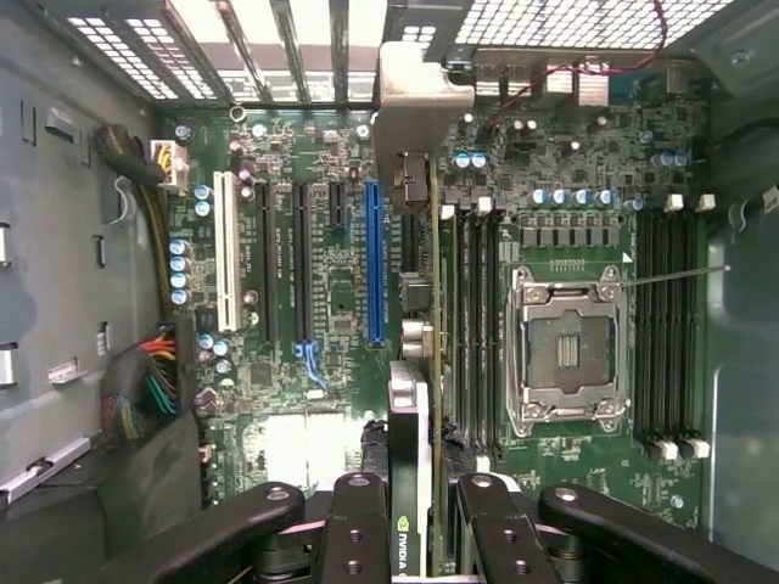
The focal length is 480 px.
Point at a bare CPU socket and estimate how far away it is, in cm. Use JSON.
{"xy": [569, 353], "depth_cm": 28.9}
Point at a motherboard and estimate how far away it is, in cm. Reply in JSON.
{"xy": [317, 158], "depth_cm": 27.2}
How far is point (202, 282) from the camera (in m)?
0.269
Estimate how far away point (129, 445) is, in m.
0.194
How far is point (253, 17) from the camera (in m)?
0.176
